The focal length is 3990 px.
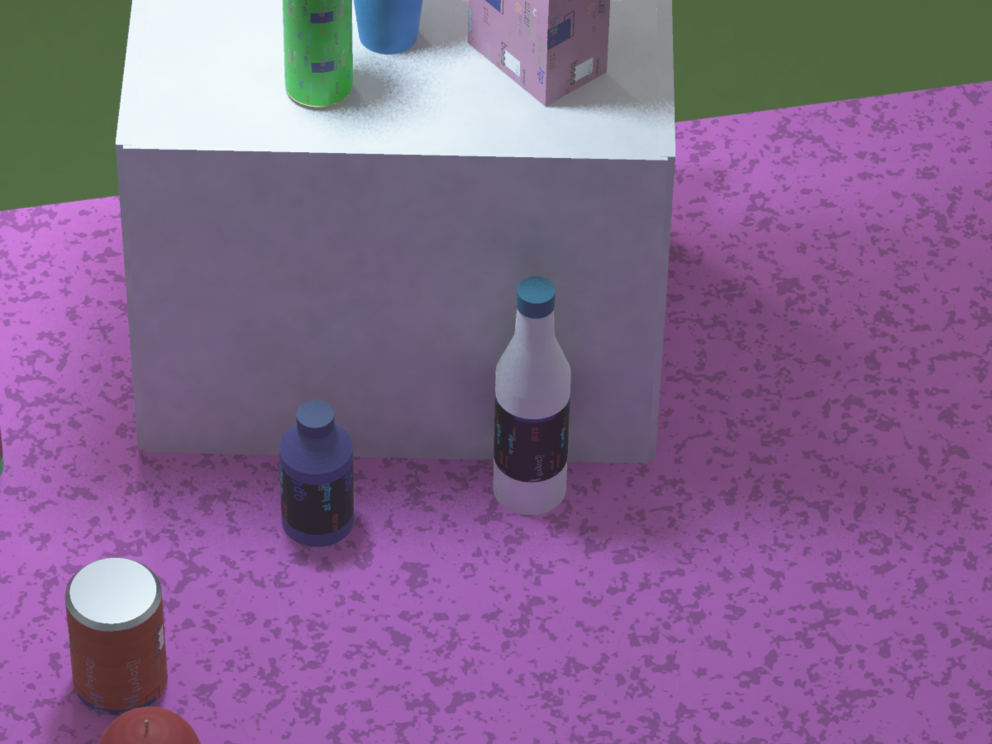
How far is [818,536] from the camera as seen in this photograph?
3.245 metres

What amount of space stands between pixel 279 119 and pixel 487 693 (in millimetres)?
477

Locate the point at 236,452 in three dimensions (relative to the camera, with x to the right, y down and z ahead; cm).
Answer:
(-21.4, 6.7, 329.6)

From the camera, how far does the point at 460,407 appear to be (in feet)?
10.672

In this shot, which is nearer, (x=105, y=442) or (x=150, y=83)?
(x=150, y=83)

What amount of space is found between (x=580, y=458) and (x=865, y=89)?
1.645 m

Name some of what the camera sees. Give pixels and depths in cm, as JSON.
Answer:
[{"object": "bottle", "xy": [531, 407], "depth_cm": 316.3}]

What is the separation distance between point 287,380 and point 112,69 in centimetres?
168.3

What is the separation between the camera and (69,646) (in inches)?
121.37

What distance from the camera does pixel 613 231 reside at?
122.22 inches

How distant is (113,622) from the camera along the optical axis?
9.932ft

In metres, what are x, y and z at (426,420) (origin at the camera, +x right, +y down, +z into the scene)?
(-0.057, 0.040, 3.264)

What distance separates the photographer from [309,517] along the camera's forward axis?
10.508ft

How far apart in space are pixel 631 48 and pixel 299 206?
11.46 inches

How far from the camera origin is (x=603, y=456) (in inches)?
129.64

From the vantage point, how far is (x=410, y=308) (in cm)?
317.0

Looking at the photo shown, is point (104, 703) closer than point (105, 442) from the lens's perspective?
Yes

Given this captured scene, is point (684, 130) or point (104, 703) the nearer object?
point (104, 703)
